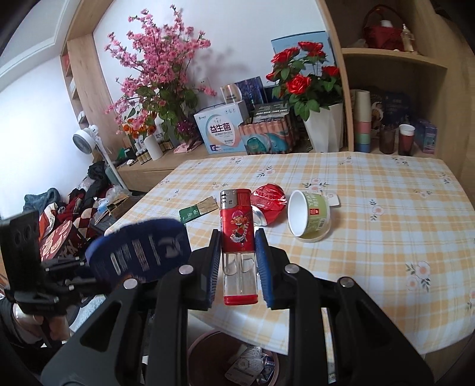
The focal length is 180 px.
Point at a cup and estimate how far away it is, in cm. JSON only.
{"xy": [307, 209], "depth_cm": 29.2}
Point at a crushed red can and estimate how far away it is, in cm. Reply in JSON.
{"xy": [267, 199], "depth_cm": 42.3}
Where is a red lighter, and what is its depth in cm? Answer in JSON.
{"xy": [238, 249], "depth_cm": 11.8}
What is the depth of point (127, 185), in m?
1.67
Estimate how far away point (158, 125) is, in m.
1.33
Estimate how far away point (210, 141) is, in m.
0.94
